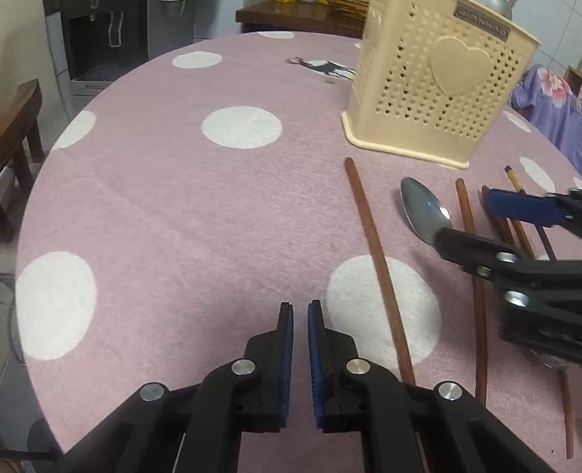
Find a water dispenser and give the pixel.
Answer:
[104,21]

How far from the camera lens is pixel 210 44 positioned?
0.384m

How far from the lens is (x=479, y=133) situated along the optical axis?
0.722 feet

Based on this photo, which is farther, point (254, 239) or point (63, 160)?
point (63, 160)

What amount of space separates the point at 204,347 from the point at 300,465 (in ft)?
0.231

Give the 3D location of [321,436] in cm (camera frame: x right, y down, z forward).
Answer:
(1.3, 8.9, 10.9)

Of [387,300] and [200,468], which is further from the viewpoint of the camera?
[387,300]

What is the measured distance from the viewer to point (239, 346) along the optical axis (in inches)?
5.17

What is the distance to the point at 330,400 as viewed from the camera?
6.7cm

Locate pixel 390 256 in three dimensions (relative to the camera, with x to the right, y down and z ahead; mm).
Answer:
(61, 12, 175)

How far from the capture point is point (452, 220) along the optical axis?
204 mm

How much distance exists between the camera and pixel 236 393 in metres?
0.068

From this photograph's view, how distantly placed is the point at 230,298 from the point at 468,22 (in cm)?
23.8

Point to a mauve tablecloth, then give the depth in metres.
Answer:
(184,200), 0.182 metres

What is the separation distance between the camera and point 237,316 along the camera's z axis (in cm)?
14.0

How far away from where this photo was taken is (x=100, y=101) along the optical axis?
0.255 m

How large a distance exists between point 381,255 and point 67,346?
0.187 m

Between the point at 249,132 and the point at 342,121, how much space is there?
3.55 inches

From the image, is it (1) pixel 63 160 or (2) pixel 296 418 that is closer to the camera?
(2) pixel 296 418
